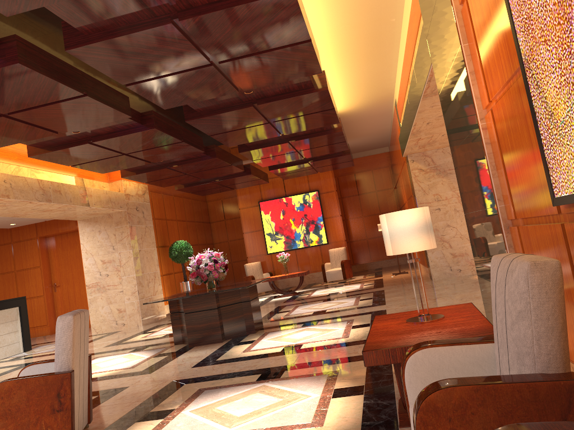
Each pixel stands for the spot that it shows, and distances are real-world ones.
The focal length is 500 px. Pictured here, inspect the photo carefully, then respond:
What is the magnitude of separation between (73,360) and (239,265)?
14.8 m

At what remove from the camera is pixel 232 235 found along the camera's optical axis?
60.5 ft

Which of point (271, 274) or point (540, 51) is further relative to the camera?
point (271, 274)

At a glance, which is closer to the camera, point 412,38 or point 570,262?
point 570,262

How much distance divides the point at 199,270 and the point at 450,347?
5.86 meters

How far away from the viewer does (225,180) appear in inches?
522

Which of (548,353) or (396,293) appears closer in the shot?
(548,353)

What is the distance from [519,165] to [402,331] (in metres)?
1.22

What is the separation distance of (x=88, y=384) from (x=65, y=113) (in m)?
3.52

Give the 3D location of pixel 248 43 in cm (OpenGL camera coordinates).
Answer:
(-40, 155, -506)

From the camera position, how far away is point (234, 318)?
24.5 ft

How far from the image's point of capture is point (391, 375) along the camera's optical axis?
403cm

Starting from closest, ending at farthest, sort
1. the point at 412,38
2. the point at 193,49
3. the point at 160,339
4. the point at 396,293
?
1. the point at 193,49
2. the point at 412,38
3. the point at 160,339
4. the point at 396,293

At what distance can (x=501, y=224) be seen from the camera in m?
3.47

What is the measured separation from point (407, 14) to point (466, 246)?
216 inches

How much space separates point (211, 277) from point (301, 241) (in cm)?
811

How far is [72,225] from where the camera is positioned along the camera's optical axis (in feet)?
44.3

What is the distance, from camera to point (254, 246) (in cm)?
1602

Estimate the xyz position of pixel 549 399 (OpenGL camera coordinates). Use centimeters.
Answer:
(85, -67, -162)

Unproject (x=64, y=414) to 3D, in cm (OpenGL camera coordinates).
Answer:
(-153, -151, -342)

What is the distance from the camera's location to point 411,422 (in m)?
2.13

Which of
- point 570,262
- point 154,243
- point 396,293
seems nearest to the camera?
point 570,262

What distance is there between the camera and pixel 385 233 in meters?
3.32
